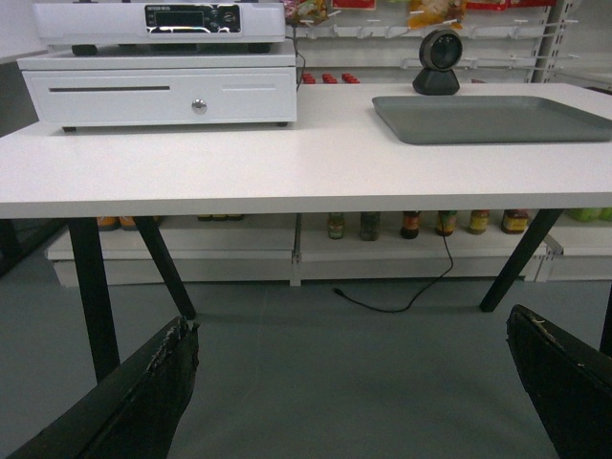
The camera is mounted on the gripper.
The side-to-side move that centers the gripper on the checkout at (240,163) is 100 millimeters left.
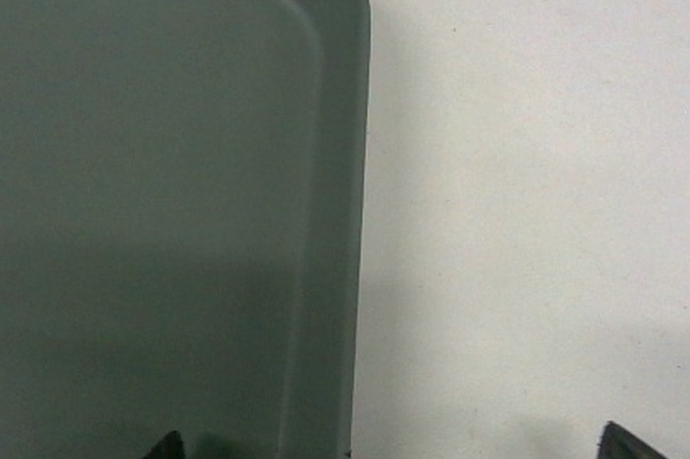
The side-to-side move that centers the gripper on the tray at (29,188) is 64 millimeters left.
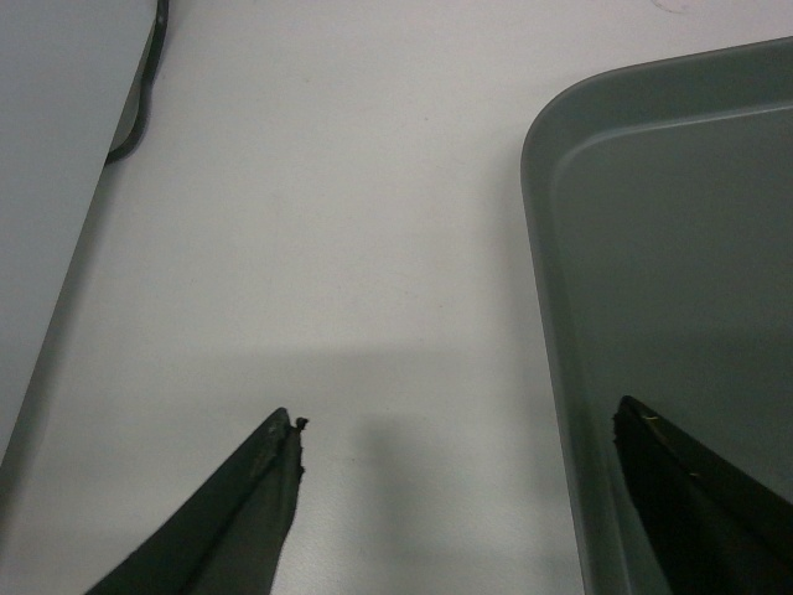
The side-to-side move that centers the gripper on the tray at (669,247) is 61 millimeters right.
